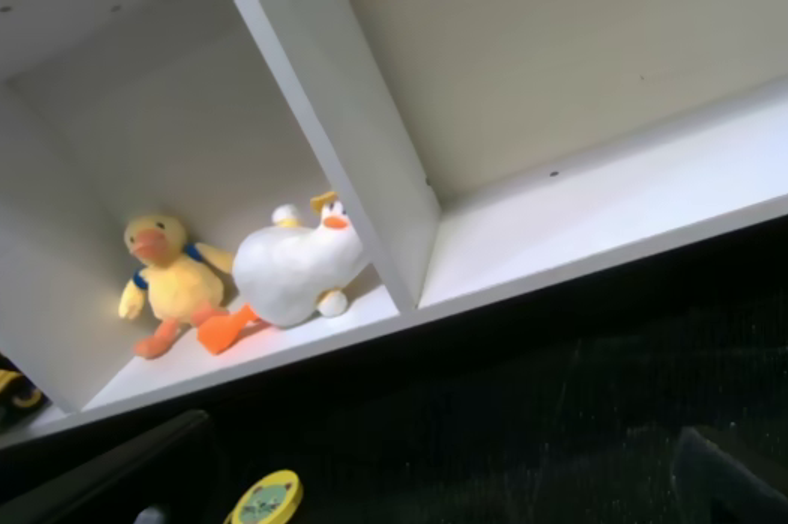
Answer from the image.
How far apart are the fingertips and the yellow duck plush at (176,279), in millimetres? 441 millimetres
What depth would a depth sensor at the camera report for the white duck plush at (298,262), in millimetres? 352 millimetres
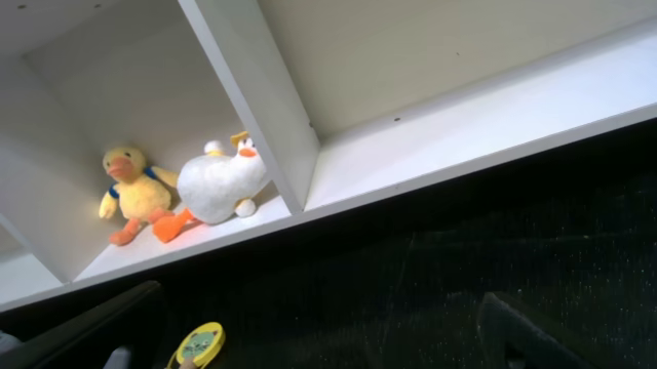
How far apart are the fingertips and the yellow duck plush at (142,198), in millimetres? 437 millimetres
